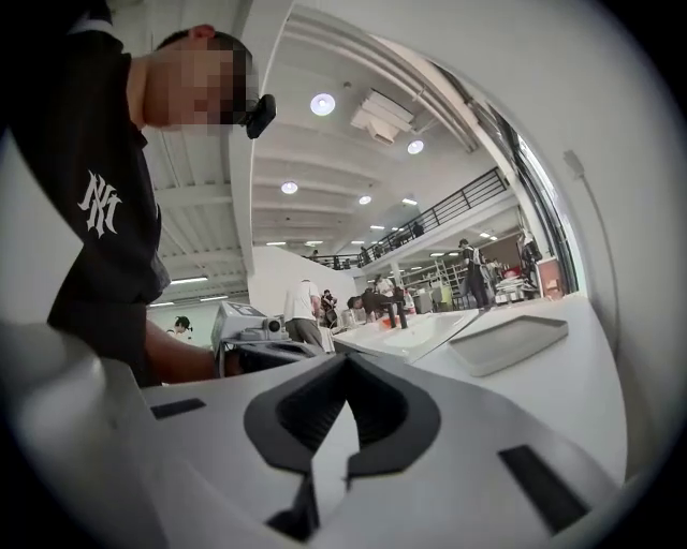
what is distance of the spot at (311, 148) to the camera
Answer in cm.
381.7
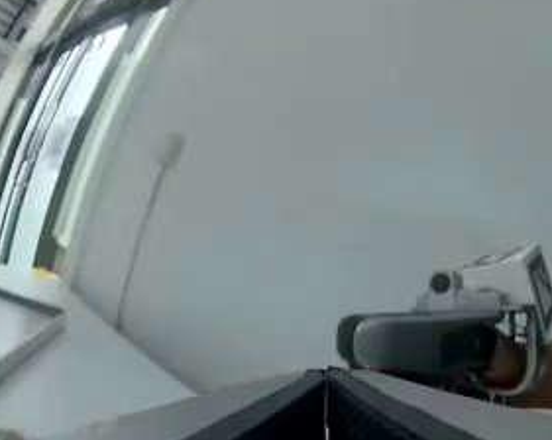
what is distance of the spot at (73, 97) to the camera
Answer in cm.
215.6
